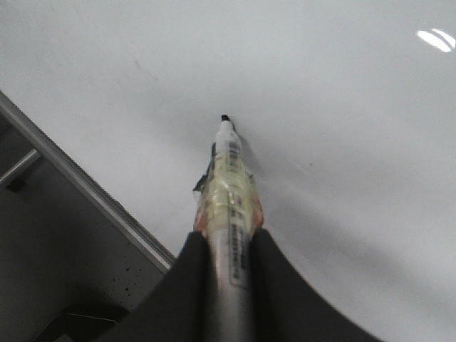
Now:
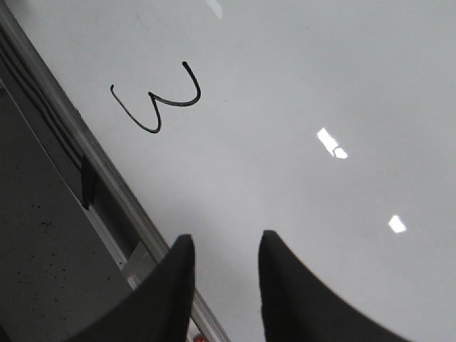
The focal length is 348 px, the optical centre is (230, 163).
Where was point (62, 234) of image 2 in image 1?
hidden
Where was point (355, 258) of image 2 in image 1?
out of view
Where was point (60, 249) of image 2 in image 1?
hidden
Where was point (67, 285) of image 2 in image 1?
hidden
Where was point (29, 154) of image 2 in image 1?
hidden
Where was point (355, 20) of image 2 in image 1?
out of view
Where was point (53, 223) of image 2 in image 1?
hidden
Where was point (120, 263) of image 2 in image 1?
hidden
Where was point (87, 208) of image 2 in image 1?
hidden
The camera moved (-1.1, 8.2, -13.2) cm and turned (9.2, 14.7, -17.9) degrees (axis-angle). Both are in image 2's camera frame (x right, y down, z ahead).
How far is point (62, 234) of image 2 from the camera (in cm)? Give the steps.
Same point in image 1: hidden, so can't triangulate
Depth ≈ 104.1 cm
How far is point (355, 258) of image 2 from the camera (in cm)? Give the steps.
Same point in image 1: out of view, so can't triangulate
Depth ≈ 27.1 cm
